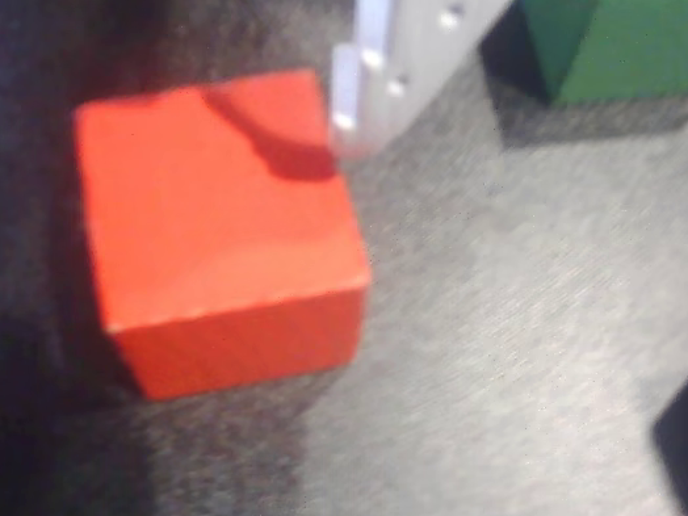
Taking 10 inches as the threshold, is the spot at pixel (36, 26) beyond it from the camera? Return JSON.
Answer:
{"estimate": false}
Which has the larger depth value, the spot at pixel (286, 268) or the spot at pixel (264, 444)? Return JSON.
Answer:
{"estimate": "spot at pixel (264, 444)"}
What's the as-the-crow-flies distance from the spot at pixel (532, 259) to the spot at pixel (264, 444)? Measure in inches. Return JSON.
Answer:
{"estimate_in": 2.0}
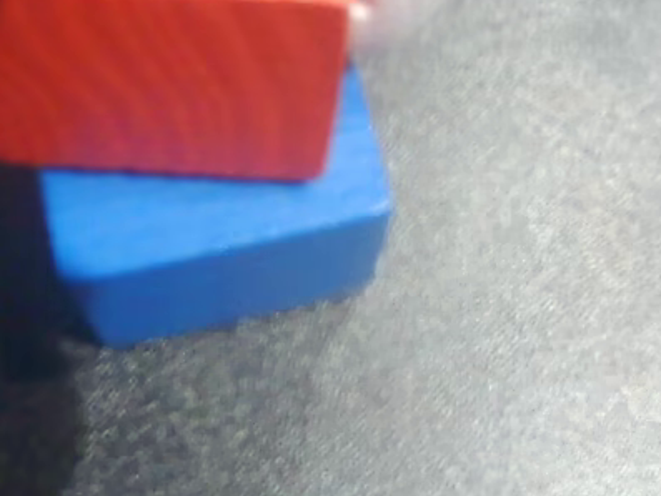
Taking 6 inches as the threshold, is the spot at pixel (55, 252) beyond it from the camera? Return JSON.
Answer:
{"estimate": false}
Which has the larger depth value, the spot at pixel (648, 345) or the spot at pixel (185, 287)? Return JSON.
Answer:
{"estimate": "spot at pixel (648, 345)"}
What's the as-the-crow-flies distance from the spot at pixel (55, 252) to the spot at pixel (298, 322)? Measure in inches. Return JSON.
Answer:
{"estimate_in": 1.5}
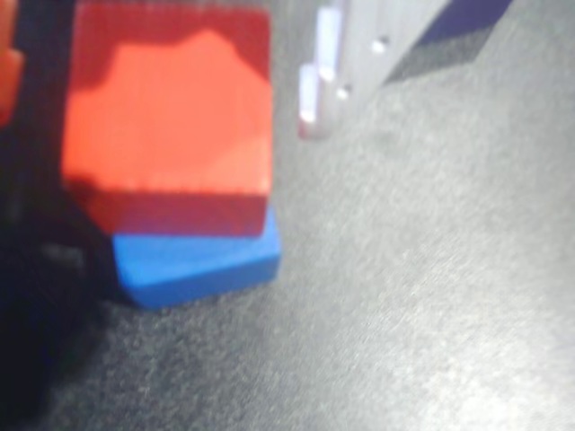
Taking 9.9 inches as the threshold, is the spot at pixel (275, 64) beyond it from the camera? Return JSON.
Answer:
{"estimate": false}
What's the as-the-crow-flies distance from the spot at pixel (505, 200) to the spot at pixel (275, 64)? Measure in inches. Return JSON.
Answer:
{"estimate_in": 2.9}
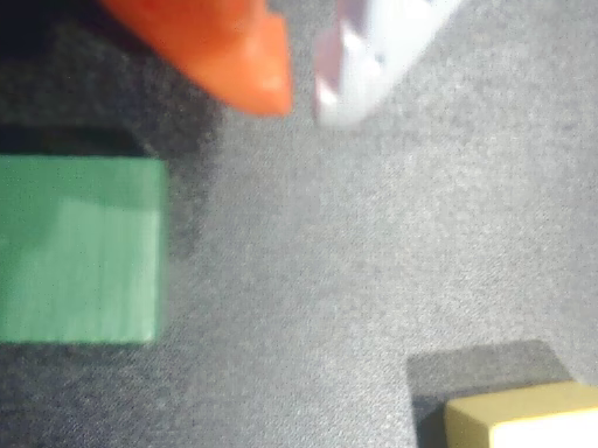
Taking 2.2 inches as the threshold, is the spot at pixel (68, 282) beyond it from the camera? Return JSON.
Answer:
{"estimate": true}
What's the as-the-crow-flies distance from the spot at pixel (123, 174) to the spot at pixel (203, 246)? Measure in inches. Return JSON.
Answer:
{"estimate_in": 1.3}
